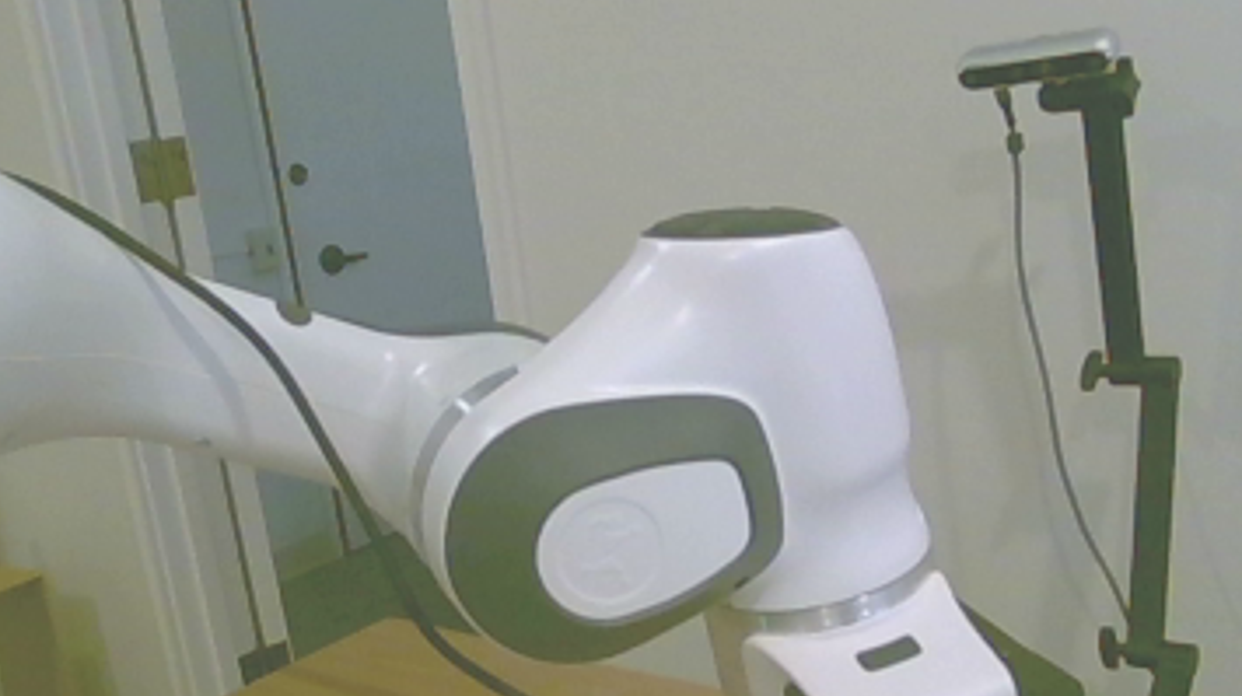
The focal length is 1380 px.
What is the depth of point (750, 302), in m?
0.435
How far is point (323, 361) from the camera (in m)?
0.505
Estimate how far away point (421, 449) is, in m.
0.468
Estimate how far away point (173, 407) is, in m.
0.483
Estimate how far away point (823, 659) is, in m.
0.463
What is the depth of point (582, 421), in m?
0.419
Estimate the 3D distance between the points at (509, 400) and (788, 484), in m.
0.096
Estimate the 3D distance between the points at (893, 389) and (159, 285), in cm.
25.1
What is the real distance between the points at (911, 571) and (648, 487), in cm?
11.4
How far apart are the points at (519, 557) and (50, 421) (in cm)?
15.7
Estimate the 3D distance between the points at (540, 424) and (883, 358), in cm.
12.0
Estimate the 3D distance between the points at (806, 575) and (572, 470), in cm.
10.0
